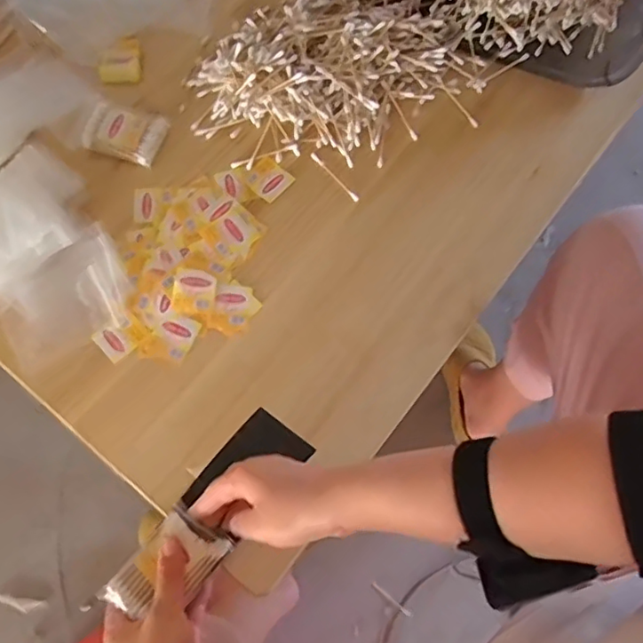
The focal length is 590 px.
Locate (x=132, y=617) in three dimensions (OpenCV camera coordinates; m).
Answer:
(-0.144, 0.226, 0.452)

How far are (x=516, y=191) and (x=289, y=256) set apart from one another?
24.4cm

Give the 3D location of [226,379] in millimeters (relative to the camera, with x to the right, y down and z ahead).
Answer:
(-86, 53, 537)

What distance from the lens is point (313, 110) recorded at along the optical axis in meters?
0.60

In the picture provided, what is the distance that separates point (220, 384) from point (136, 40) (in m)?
0.39

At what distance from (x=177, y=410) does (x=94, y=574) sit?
0.57 meters

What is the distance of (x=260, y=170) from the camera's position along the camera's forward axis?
0.60 meters

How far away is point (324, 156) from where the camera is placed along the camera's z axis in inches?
24.03

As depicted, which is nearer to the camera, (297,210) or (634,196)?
(297,210)

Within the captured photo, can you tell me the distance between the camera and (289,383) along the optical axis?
1.756 ft

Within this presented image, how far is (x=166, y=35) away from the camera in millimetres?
667

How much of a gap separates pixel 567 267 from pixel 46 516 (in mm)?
859

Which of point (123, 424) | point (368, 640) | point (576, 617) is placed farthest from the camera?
point (368, 640)

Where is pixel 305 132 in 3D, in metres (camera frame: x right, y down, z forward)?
(-0.017, -0.196, 0.615)

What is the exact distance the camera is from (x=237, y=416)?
1.725 ft

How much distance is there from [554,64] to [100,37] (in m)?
0.50

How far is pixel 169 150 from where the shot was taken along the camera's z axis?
2.022ft

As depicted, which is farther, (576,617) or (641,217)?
(641,217)

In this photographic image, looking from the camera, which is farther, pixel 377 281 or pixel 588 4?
pixel 588 4

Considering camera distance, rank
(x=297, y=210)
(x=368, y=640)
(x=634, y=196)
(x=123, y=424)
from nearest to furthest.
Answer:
1. (x=123, y=424)
2. (x=297, y=210)
3. (x=368, y=640)
4. (x=634, y=196)

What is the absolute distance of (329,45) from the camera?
2.025ft

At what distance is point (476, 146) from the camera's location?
0.62 m

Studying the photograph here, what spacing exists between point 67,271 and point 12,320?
0.07m
